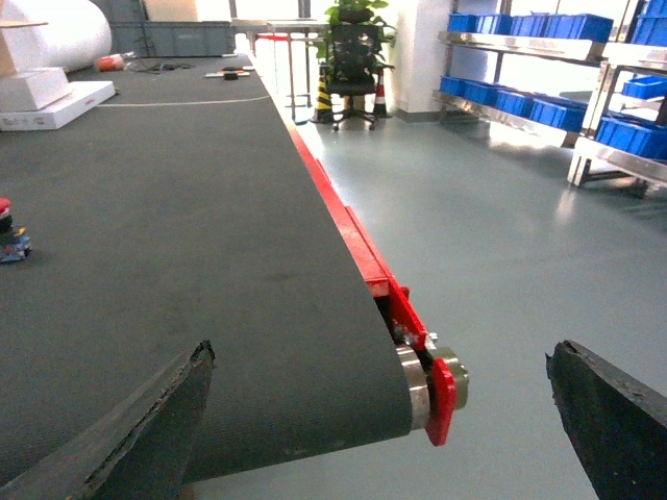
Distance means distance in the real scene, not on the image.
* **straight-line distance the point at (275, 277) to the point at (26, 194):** 21.9 inches
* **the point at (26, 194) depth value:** 29.7 inches
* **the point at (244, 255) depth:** 22.5 inches
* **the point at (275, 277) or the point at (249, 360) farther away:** the point at (275, 277)
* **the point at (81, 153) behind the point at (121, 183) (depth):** 6.3 inches
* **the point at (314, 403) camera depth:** 14.7 inches
